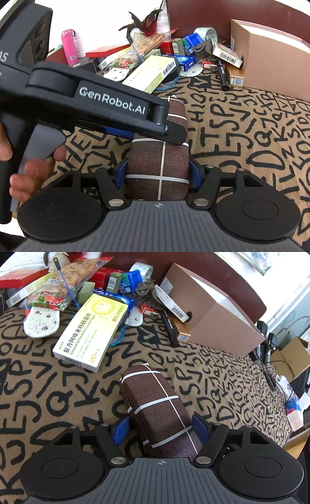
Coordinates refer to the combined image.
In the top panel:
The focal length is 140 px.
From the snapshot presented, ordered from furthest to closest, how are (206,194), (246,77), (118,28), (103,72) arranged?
(118,28)
(103,72)
(246,77)
(206,194)

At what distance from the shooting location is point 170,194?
0.10 meters

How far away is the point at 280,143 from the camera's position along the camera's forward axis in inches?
5.75

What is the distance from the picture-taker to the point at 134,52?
1.152 feet

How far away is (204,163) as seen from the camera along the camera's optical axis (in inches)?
5.95

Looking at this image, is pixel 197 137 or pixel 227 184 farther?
pixel 197 137

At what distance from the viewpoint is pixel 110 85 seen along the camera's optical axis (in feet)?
0.20

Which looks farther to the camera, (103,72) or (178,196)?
(103,72)

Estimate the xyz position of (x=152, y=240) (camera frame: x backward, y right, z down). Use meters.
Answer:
(-0.037, -0.002, 0.038)

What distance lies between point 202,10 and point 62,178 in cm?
54.1

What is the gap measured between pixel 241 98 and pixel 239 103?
0.91 inches

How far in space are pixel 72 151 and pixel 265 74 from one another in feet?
1.20

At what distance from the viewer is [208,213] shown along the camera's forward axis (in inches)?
1.95

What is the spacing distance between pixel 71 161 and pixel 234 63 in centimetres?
34.4

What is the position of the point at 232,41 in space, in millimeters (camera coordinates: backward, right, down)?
(-347, 227, -263)

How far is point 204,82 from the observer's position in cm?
27.5

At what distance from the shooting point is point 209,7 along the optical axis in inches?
13.11
